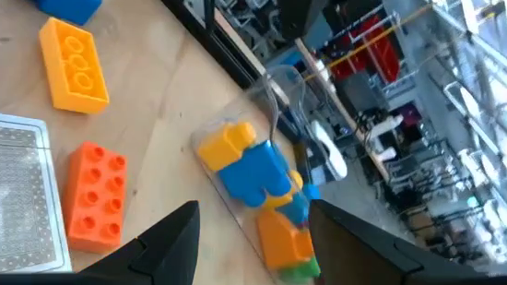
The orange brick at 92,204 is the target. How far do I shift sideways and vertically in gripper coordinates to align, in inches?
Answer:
Shift 3.5 inches to the left and 1.1 inches down.
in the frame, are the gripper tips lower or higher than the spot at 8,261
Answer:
The gripper tips are higher in the frame.
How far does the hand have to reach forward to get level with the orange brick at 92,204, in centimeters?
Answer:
Around 5.7 centimeters to go.
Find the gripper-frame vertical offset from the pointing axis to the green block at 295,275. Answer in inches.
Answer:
The gripper's vertical error to the green block at 295,275, expressed in its own frame, is 7.2 inches down.
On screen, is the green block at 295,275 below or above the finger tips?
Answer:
In the photo, the green block at 295,275 is below the finger tips.
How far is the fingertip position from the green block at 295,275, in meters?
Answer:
I'd put it at 0.258 meters.
